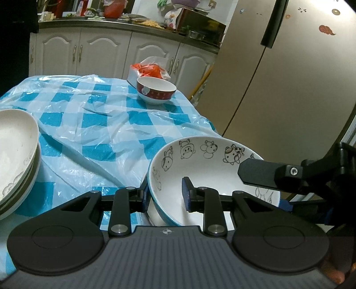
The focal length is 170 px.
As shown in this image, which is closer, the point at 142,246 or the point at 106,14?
the point at 142,246

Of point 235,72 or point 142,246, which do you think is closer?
point 142,246

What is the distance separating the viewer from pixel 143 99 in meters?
0.384

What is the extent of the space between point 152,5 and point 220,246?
1.681 metres

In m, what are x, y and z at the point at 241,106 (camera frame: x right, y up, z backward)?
(0.330, 0.157, -0.696)

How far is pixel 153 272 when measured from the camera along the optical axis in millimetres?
38

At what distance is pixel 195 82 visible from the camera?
4.224ft

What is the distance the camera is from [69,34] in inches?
30.65

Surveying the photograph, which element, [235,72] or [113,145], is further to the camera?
[235,72]

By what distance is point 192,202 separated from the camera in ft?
0.315

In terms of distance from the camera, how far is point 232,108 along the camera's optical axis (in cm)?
75.8

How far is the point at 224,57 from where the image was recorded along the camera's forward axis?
794 millimetres

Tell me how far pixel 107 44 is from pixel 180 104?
850mm

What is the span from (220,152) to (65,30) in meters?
1.212

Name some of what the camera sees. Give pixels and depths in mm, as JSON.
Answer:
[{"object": "refrigerator", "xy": [289, 88], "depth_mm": 461}, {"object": "red-banded bowl", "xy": [156, 90], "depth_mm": 354}, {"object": "cartoon bowl", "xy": [207, 175], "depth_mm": 169}, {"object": "table", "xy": [107, 124], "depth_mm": 277}]

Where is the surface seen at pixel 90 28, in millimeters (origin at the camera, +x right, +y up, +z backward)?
(-519, 741, -806)

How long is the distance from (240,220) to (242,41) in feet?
2.830

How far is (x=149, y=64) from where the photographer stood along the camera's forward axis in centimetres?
44.8
